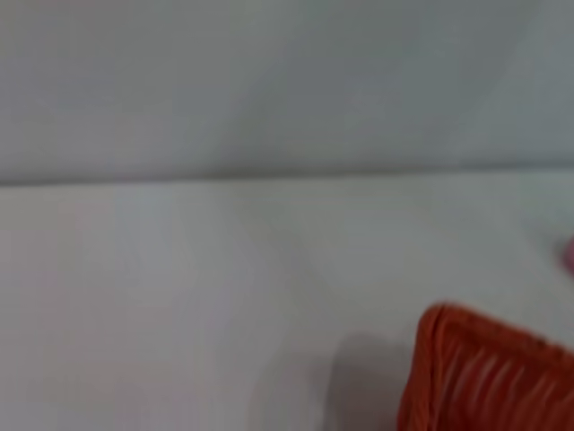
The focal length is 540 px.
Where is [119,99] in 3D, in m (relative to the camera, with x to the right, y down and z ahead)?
(-0.129, -0.095, 0.441)

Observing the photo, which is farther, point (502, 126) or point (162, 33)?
point (502, 126)

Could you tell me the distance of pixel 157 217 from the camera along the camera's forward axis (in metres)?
0.474

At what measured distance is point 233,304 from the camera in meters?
0.429

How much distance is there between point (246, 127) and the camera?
506mm

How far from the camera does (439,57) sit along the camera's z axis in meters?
0.500

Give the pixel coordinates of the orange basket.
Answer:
(484, 378)

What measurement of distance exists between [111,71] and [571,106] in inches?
19.19

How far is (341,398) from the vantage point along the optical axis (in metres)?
0.393

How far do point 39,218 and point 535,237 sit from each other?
0.499m

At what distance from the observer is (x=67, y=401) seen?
0.342 m

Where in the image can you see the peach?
[569, 256]

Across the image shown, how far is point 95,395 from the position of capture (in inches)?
13.76

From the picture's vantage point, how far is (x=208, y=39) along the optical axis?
42.1cm

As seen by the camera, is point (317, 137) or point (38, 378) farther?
point (317, 137)

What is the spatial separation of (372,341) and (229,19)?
0.274 m

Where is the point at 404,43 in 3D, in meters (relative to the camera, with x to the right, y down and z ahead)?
(0.107, -0.151, 0.478)

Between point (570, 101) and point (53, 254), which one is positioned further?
point (570, 101)

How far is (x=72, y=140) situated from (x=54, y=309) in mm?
151
